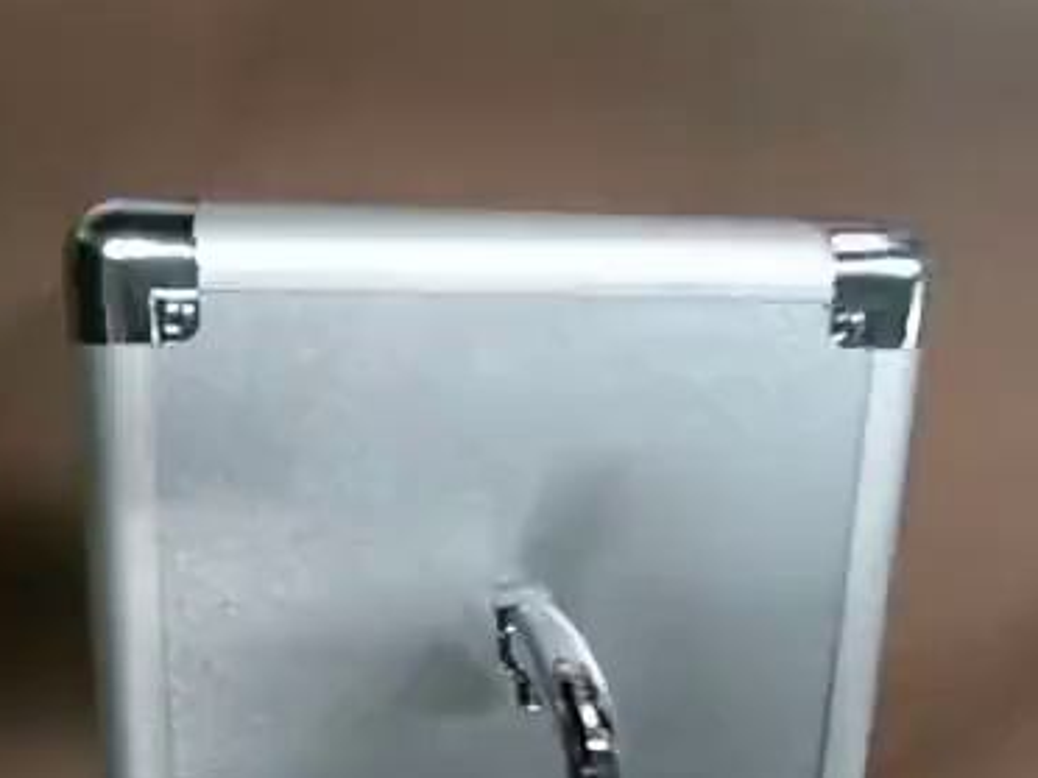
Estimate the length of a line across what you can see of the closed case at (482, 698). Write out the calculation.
Physical span ~ 15.1 cm
Opposite edges: (104, 698), (871, 698)
Span in pixels = 871 - 104 = 767 px
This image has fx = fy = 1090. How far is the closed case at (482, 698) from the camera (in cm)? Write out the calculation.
Distance = focal length * physical span / span in pixels = 1090 * 15.1 / 767 = 21.5 cm
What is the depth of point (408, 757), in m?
0.21
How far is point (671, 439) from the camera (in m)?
0.20
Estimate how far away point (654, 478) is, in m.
0.20
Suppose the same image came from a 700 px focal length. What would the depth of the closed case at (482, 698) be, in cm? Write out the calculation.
Distance = focal length * physical span / span in pixels = 700 * 15.1 / 767 = 13.8 cm
